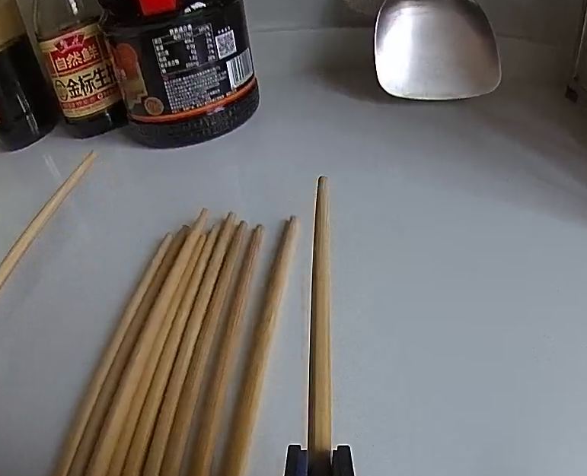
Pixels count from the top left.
Question: Depth estimate for the spot at x=216, y=387, please. Use centimeters. Round it. Reply in plain English.
Answer: The z-distance from the camera to the spot at x=216, y=387 is 18 cm.

Question: Which one is closer to the lens, the spot at x=478, y=34 or the spot at x=285, y=262, in this image? Reply in plain English.
Answer: Looking at the spot at x=478, y=34 and the spot at x=285, y=262, what sits nearer the lens is the spot at x=285, y=262.

Question: What's the depth of the spot at x=14, y=379 in this frame? Use centimeters. Round it. Reply in plain English.
Answer: From where the picture was taken, the spot at x=14, y=379 is about 20 cm away.

Question: Note to self: check how much farther the spot at x=585, y=23 is from the camera than the spot at x=131, y=337. Use centimeters. Round it. Reply in plain English.
Answer: The distance from the camera to the spot at x=585, y=23 exceeds that to the spot at x=131, y=337 by 11 cm.

Question: what depth is the spot at x=17, y=9 at
Use centimeters. Round it. Reply in plain English.
Answer: The camera is separated from the spot at x=17, y=9 by 33 cm.

Question: What is the direct line distance between the spot at x=14, y=379 and the spot at x=17, y=9? Use centimeters. Round it. Reply in plain English.
Answer: Between the spot at x=14, y=379 and the spot at x=17, y=9, the distance is 33 cm.

